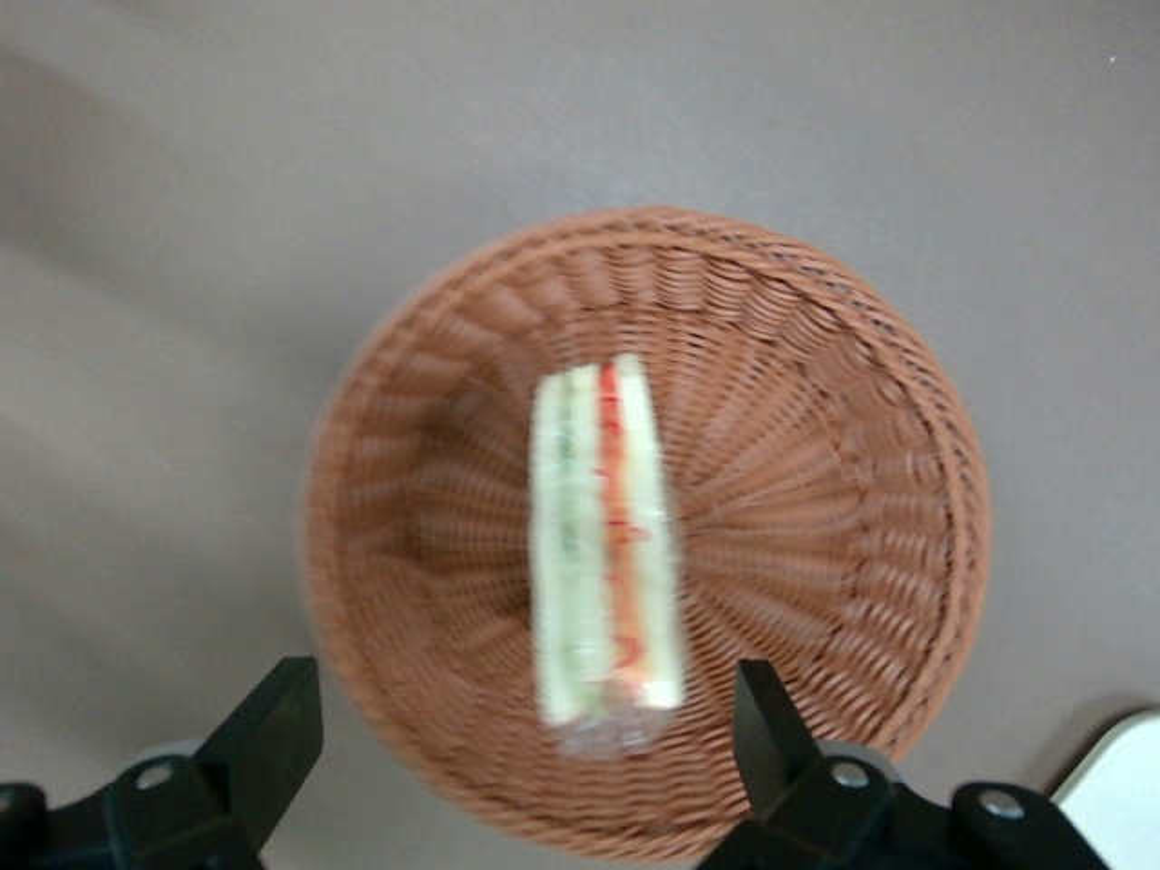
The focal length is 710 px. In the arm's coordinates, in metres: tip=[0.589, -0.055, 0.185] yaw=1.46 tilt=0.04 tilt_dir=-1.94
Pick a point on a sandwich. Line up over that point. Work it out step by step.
Sandwich: pixel (609, 544)
Spot straight below the gripper: (562, 545)
Offset right in the picture ≈ 0.017 m
Offset up in the picture ≈ 0.001 m
Picture right, in the arm's axes = (cos(yaw), sin(yaw)) = (cos(1.46), sin(1.46)) = (0.111, 0.994)
Picture up, in the arm's axes = (-sin(yaw), cos(yaw)) = (-0.994, 0.111)
Move = offset right * picture right + offset up * picture up = 0.017 * (0.111, 0.994) + 0.001 * (-0.994, 0.111) = (0.001, 0.017) m
New position = tip + move = (0.589, -0.055) + (0.001, 0.017) = (0.590, -0.038) m
Distance to move = sqrt(0.001^2 + 0.017^2) = 0.017 m
Already lined up (within 0.02 m)? 0.017 < 0.02, so yes
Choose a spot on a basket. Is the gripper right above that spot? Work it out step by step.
Basket: pixel (852, 544)
Spot straight below the gripper: (562, 545)
Offset right in the picture ≈ 0.132 m
Offset up in the picture ≈ -0.023 m
Picture right, in the arm's axes = (cos(yaw), sin(yaw)) = (cos(1.46), sin(1.46)) = (0.111, 0.994)
Picture up, in the arm's axes = (-sin(yaw), cos(yaw)) = (-0.994, 0.111)
Move = offset right * picture right + offset up * picture up = 0.132 * (0.111, 0.994) + (-0.023) * (-0.994, 0.111) = (0.038, 0.129) m
New position = tip + move = (0.589, -0.055) + (0.038, 0.129) = (0.627, 0.074) m
Distance to move = sqrt(0.038^2 + 0.129^2) = 0.134 m
Lined up (within 0.02 m)? 0.134 >= 0.02, so no
